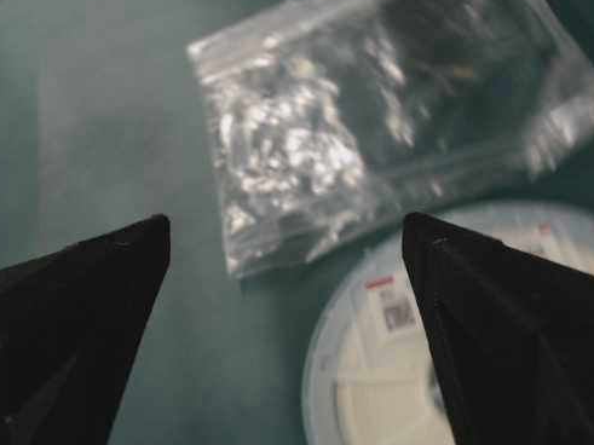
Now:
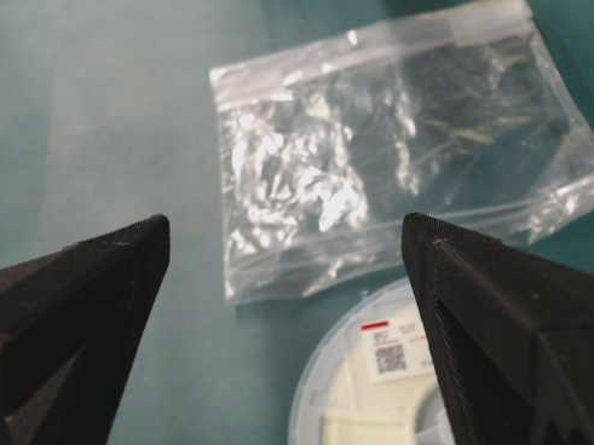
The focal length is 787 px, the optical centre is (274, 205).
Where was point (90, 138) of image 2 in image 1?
[78, 131]
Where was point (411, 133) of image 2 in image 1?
[398, 80]
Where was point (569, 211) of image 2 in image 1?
[567, 137]
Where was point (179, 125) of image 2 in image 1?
[165, 105]
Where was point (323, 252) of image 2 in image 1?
[322, 214]
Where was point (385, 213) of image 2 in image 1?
[379, 165]
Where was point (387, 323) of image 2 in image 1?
[392, 279]
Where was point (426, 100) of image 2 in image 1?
[409, 44]
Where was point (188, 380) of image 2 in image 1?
[199, 360]
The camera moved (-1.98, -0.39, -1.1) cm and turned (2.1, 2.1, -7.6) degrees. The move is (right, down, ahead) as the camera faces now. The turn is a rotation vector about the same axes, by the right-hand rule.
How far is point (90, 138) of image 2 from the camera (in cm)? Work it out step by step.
In image 1: (78, 131)
Lens distortion: small
Corrected for the turn = (78, 131) rotated by (-2.1, -2.1, 7.6) degrees = (58, 132)
Disparity in x = 58 - 90 = -32 px
Pixels from centre = 58 - 274 = -216 px
Depth = (focal length · move right - pixels from centre · move ahead) / disparity = (787 · (-1.98) - (-216) · (-1.1)) / (-32) = (-1558.26 - 237.6) / (-32) = -1795.86 / (-32) = 56.1 cm
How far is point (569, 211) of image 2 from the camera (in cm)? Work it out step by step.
In image 1: (567, 137)
Lens distortion: small
Corrected for the turn = (567, 137) rotated by (-2.1, -2.1, 7.6) degrees = (539, 203)
Disparity in x = 539 - 569 = -30 px
Pixels from centre = 539 - 274 = 265 px
Depth = (focal length · move right - pixels from centre · move ahead) / disparity = (787 · (-1.98) - 265 · (-1.1)) / (-30) = (-1558.26 - (-291.5)) / (-30) = -1266.76 / (-30) = 42.2 cm
